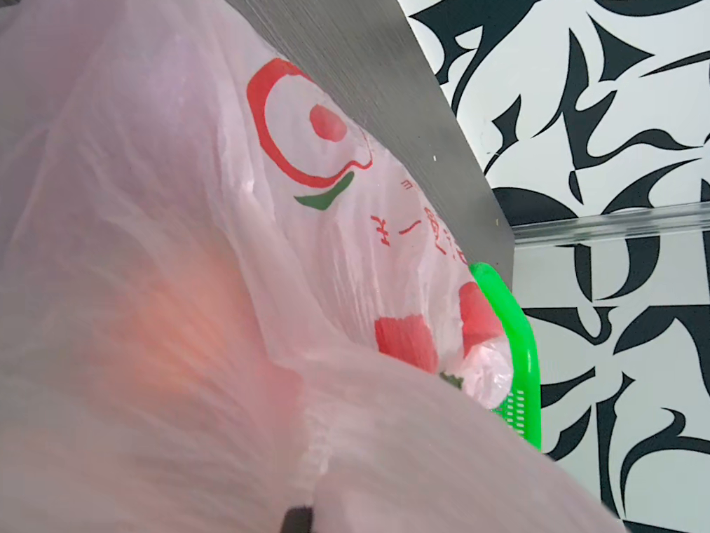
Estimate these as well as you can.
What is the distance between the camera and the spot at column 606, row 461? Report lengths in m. I'd estimate 0.835 m.
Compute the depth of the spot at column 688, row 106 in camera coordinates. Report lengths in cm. It's about 75.4 cm away.
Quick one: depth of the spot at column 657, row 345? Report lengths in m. 0.884 m or so.
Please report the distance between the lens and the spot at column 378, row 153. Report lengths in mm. I'd say 213 mm.
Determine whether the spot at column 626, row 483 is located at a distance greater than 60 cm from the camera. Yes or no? yes
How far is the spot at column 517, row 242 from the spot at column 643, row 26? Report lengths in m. It comes to 0.469 m.
